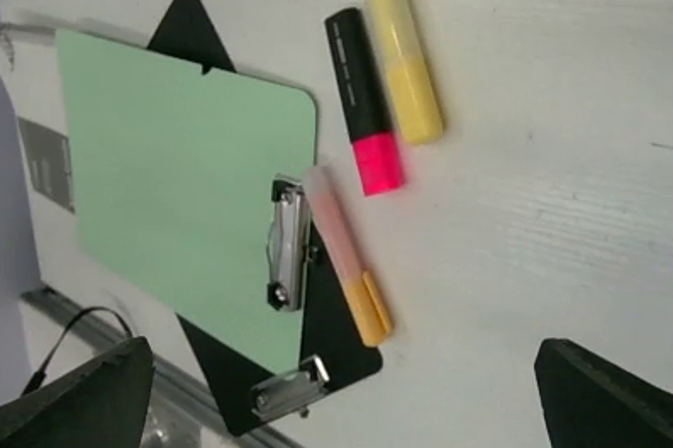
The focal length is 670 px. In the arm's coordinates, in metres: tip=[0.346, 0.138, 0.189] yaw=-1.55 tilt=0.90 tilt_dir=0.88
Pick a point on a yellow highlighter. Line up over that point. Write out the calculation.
Yellow highlighter: pixel (397, 31)
Spot straight below the gripper: (665, 206)
Error right in the picture ≈ -0.138 m
Error up in the picture ≈ 0.075 m
Picture right, in the arm's axes = (cos(yaw), sin(yaw)) = (cos(-1.55), sin(-1.55)) = (0.021, -1.000)
Picture up, in the arm's axes = (-sin(yaw), cos(yaw)) = (1.000, 0.021)
Move = error right · picture right + error up · picture up = -0.138 · (0.021, -1.000) + 0.075 · (1.000, 0.021) = (0.072, 0.140) m
Target = tip + move = (0.346, 0.138) + (0.072, 0.140) = (0.418, 0.278) m
Length of the move = √(0.072² + 0.140²) = 0.157 m
Already lined up (within 0.02 m)? 0.157 ≥ 0.02, so no
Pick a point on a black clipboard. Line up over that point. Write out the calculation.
Black clipboard: pixel (339, 353)
Spot straight below the gripper: (665, 206)
Error right in the picture ≈ -0.200 m
Error up in the picture ≈ -0.135 m
Picture right, in the arm's axes = (cos(yaw), sin(yaw)) = (cos(-1.55), sin(-1.55)) = (0.021, -1.000)
Picture up, in the arm's axes = (-sin(yaw), cos(yaw)) = (1.000, 0.021)
Move = error right · picture right + error up · picture up = -0.200 · (0.021, -1.000) + (-0.135) · (1.000, 0.021) = (-0.139, 0.197) m
Target = tip + move = (0.346, 0.138) + (-0.139, 0.197) = (0.207, 0.335) m
Length of the move = √((-0.139)² + 0.197²) = 0.241 m
Already lined up (within 0.02 m)? 0.241 ≥ 0.02, so no
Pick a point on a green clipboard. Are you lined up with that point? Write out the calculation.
Green clipboard: pixel (175, 182)
Spot straight below the gripper: (665, 206)
Error right in the picture ≈ -0.372 m
Error up in the picture ≈ -0.036 m (as if seen from straight overhead; perspective puts the point's pixel above the landing spot)
Picture right, in the arm's axes = (cos(yaw), sin(yaw)) = (cos(-1.55), sin(-1.55)) = (0.021, -1.000)
Picture up, in the arm's axes = (-sin(yaw), cos(yaw)) = (1.000, 0.021)
Move = error right · picture right + error up · picture up = -0.372 · (0.021, -1.000) + (-0.036) · (1.000, 0.021) = (-0.044, 0.371) m
Target = tip + move = (0.346, 0.138) + (-0.044, 0.371) = (0.302, 0.509) m
Length of the move = √((-0.044)² + 0.371²) = 0.374 m
Lined up (within 0.02 m)? 0.374 ≥ 0.02, so no
